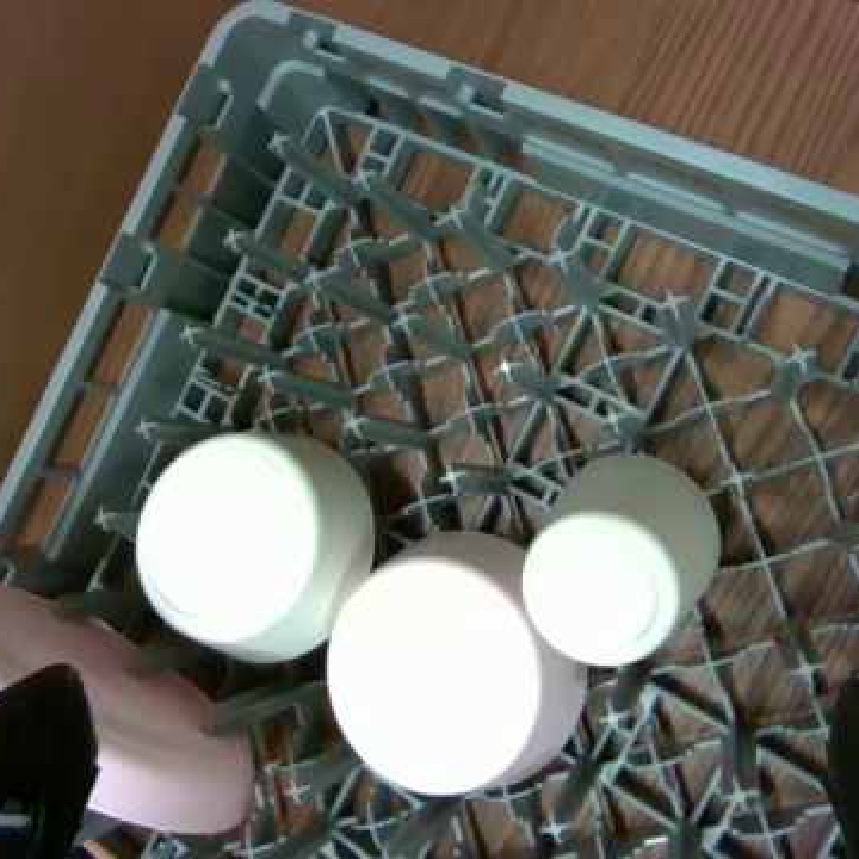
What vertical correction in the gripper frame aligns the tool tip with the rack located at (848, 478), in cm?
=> 10.1 down
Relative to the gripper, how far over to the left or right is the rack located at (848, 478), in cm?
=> 18.1 to the right
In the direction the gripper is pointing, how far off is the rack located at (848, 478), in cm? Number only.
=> 24.9
